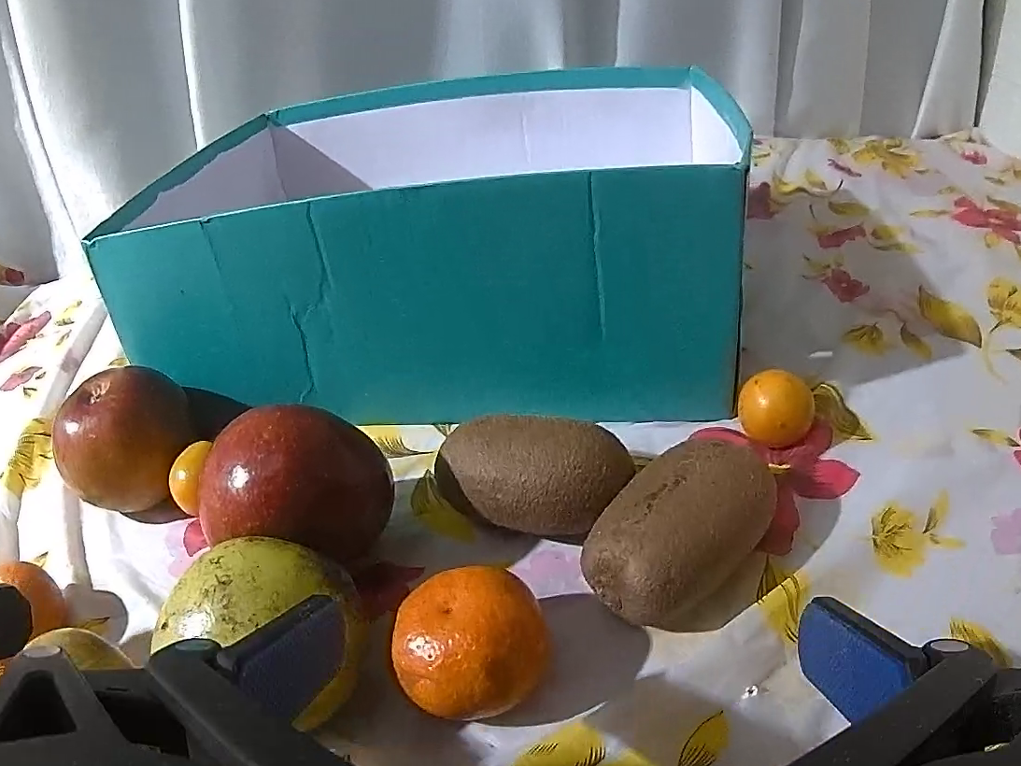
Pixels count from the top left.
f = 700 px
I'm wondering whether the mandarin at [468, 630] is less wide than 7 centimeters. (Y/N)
Y
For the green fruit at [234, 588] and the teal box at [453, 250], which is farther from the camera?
the teal box
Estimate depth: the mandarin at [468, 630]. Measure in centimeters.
roughly 17 centimeters
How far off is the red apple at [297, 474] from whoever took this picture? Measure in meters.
roughly 0.20 meters
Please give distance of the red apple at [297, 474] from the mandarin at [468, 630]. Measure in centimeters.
roughly 7 centimeters
